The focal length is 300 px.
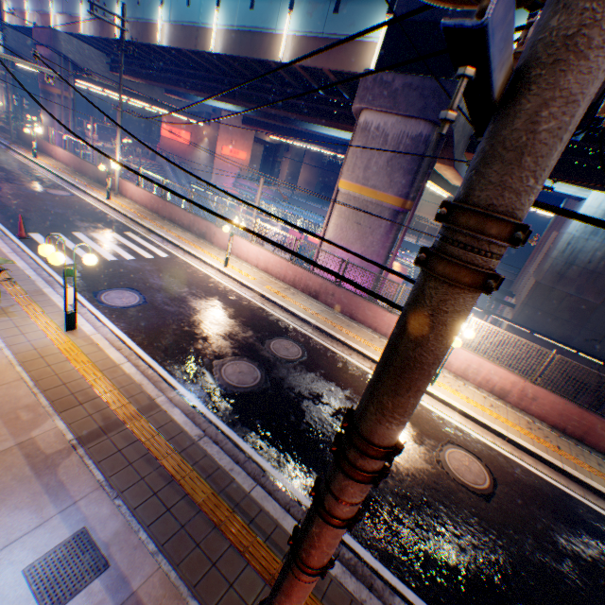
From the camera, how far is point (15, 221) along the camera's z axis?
1266 cm

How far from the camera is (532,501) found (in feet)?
23.1

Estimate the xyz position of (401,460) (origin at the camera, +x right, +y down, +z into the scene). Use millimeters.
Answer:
(2290, 3670, 7012)

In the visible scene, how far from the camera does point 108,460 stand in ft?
16.3

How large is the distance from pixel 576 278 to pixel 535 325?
11.0 feet

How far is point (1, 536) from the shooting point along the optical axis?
12.5ft

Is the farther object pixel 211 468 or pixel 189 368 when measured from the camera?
pixel 189 368

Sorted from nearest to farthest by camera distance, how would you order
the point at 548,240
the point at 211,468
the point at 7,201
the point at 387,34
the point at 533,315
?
the point at 211,468 < the point at 387,34 < the point at 7,201 < the point at 533,315 < the point at 548,240

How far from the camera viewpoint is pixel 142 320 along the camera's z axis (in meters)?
9.00

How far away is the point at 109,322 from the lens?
8484mm

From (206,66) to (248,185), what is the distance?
77.8ft

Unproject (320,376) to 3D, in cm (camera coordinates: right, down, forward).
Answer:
(55, 222, 903)

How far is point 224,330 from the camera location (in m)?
9.79

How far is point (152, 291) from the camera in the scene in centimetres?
1070

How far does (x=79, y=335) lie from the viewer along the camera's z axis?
7.42m

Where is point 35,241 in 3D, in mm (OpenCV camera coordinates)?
(-10221, -2334, 11578)

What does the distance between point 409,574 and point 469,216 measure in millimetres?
6316

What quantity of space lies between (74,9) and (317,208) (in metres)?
26.8

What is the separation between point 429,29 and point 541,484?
14654mm

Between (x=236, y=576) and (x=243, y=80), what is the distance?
79.7 feet

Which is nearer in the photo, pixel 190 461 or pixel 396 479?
pixel 190 461

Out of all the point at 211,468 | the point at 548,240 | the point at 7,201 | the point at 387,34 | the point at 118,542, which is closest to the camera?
the point at 118,542

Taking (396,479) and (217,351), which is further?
(217,351)
